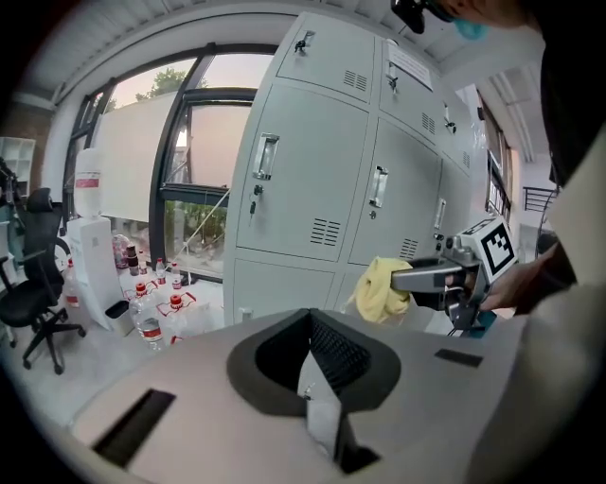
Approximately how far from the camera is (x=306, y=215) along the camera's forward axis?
0.335m

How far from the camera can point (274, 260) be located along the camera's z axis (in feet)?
1.137

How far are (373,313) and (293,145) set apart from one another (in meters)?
0.364

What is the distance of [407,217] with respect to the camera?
1.242ft

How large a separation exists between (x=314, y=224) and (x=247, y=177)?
0.630 ft

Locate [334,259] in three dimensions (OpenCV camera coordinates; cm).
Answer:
(8.0, 5.3, 37.0)

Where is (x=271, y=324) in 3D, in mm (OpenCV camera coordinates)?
(-21, 54, 81)

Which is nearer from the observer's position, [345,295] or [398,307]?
[398,307]

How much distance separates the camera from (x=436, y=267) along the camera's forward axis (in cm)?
15.3

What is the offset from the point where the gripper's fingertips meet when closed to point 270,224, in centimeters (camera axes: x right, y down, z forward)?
(-8.7, -8.9, 21.7)

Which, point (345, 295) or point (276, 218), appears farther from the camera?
point (345, 295)

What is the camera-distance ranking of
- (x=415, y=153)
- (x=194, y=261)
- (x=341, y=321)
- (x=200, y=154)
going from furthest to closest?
(x=194, y=261) > (x=200, y=154) > (x=415, y=153) > (x=341, y=321)

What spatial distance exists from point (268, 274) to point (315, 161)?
0.302 metres

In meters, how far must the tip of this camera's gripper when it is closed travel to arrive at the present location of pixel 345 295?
0.333

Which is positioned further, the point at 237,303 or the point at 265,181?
the point at 237,303

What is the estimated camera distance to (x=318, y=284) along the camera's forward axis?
1.244 ft

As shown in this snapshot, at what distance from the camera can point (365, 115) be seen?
29.5 cm

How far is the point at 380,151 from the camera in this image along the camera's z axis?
0.324 m

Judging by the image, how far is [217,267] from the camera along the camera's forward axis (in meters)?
1.123

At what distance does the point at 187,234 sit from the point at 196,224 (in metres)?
0.135

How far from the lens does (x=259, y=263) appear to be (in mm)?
343

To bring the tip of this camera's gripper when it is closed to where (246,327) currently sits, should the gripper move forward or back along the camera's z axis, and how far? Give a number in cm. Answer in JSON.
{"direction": "back", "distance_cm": 3.4}

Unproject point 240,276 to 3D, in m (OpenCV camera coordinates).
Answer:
(-0.163, 0.095, 0.344)

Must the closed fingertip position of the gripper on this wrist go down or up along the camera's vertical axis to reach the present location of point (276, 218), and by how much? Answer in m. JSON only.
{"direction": "up", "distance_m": 0.102}

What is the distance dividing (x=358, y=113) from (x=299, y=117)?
0.160m

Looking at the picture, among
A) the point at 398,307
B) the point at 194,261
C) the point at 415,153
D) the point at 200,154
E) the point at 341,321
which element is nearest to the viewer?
the point at 341,321

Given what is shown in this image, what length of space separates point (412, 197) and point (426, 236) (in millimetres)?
157
